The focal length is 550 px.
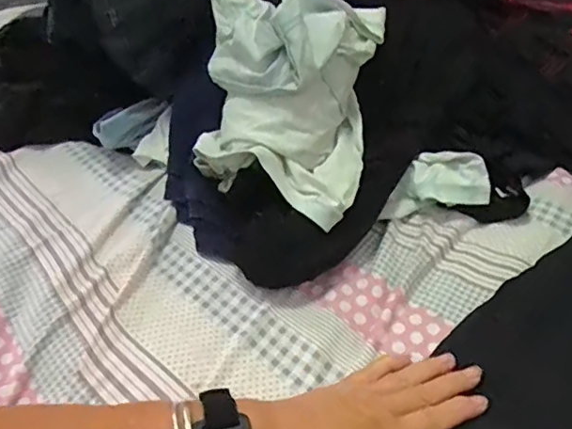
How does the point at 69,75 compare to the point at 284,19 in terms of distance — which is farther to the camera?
the point at 69,75

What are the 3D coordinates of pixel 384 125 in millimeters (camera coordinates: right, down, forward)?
(106, -95, 604)

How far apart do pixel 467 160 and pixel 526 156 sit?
3.70 inches

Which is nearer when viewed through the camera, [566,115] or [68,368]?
[68,368]

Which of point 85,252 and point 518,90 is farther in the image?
point 518,90

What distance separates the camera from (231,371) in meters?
0.424

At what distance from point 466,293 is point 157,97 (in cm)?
40.1

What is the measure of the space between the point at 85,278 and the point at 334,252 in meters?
0.225

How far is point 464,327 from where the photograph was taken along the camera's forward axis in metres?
0.445

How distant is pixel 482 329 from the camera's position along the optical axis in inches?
17.27

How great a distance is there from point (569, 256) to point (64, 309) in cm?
42.5

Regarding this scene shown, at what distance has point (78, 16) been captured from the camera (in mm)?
576

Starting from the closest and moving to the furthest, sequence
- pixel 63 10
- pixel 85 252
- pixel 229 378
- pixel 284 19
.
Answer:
pixel 229 378
pixel 284 19
pixel 85 252
pixel 63 10

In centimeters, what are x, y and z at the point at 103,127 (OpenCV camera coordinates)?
(-20.1, -9.6, 60.4)

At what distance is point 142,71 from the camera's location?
0.626 m

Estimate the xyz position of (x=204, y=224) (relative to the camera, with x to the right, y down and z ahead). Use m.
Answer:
(-0.079, 0.009, 0.530)

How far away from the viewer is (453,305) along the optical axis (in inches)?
18.38

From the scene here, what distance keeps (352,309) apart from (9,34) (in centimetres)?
52.3

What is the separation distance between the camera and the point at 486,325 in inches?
17.32

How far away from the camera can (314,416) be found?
35.0cm

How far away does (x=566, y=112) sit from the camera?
23.45 inches

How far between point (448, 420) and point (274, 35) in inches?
12.80

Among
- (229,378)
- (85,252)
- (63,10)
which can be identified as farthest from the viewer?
(63,10)
